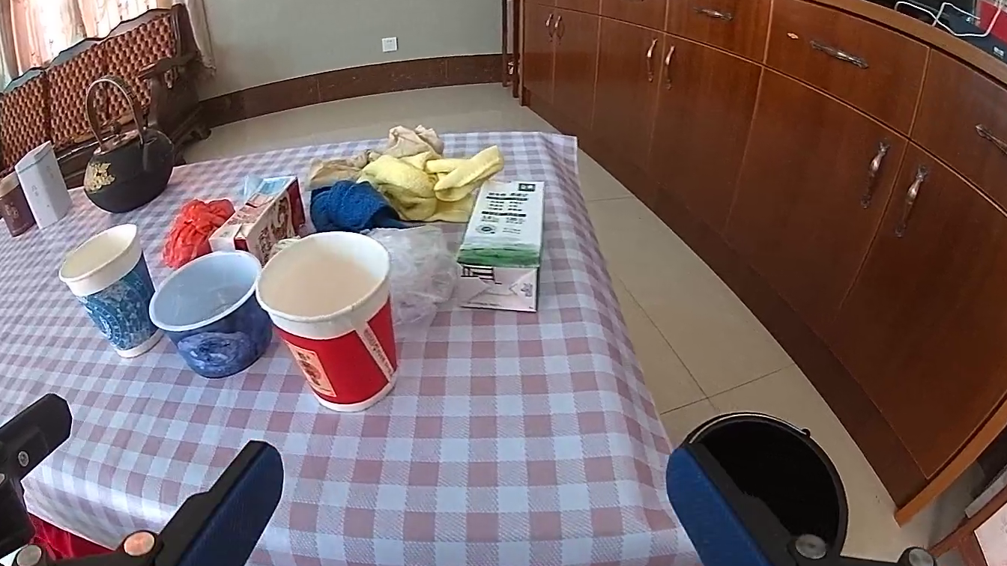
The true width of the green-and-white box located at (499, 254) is 2.1 in.
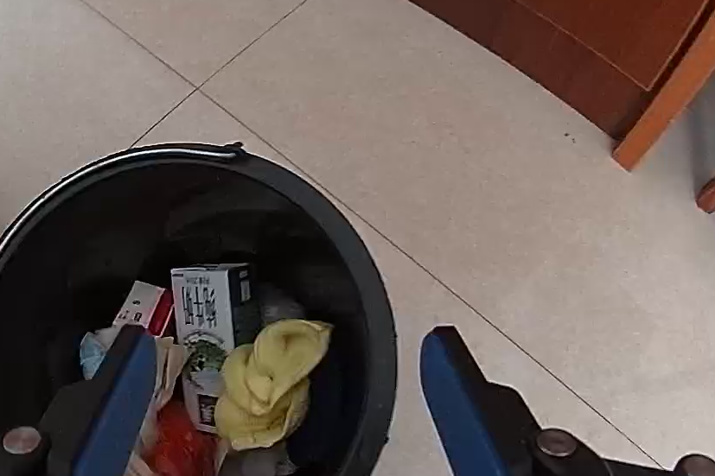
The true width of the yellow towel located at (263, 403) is 2.3 in.
